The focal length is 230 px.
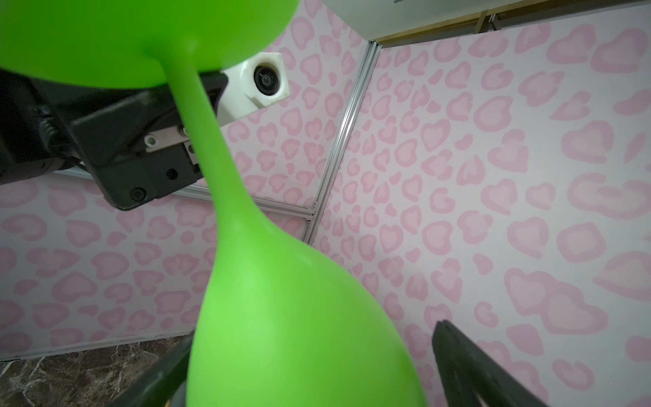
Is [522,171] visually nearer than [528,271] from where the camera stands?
No

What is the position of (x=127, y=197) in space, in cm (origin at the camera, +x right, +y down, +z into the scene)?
(-11.2, -0.4, 13.0)

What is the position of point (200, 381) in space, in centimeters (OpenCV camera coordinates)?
(-3.3, 4.4, 6.0)

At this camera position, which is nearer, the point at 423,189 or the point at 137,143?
the point at 137,143

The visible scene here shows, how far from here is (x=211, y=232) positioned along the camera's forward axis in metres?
0.668

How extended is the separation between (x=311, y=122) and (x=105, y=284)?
26.78 inches

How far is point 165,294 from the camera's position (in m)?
0.653

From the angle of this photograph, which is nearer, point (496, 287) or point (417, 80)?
point (496, 287)

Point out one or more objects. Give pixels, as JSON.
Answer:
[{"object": "green wine glass", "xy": [282, 317]}]

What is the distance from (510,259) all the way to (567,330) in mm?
112

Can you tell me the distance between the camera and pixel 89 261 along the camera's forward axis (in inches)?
21.14

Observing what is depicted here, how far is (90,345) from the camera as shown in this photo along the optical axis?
0.542 m

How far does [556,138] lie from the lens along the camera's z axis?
15.38 inches

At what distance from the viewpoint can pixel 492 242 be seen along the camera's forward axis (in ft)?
1.423

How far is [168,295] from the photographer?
65.8cm

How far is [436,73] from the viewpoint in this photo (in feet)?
1.890

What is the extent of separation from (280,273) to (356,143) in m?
0.726

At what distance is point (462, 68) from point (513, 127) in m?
0.186
